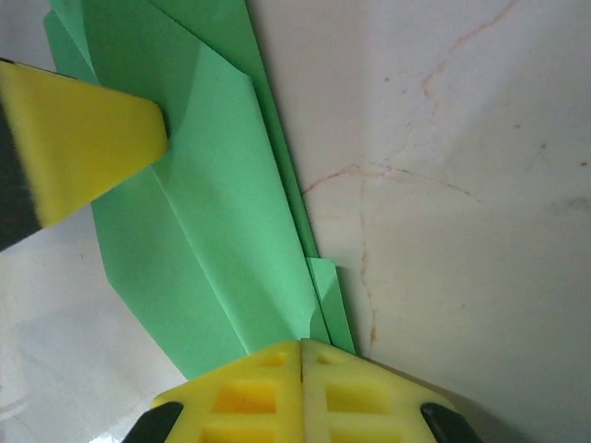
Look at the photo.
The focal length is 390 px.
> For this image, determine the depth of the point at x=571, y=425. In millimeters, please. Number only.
62
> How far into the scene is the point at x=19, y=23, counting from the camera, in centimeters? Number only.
16.0
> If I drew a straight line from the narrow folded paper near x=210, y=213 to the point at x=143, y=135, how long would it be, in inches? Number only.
1.0
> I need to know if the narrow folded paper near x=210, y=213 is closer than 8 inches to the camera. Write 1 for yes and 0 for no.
1
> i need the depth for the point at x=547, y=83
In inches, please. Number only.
2.2
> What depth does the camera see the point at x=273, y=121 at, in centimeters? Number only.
8.6
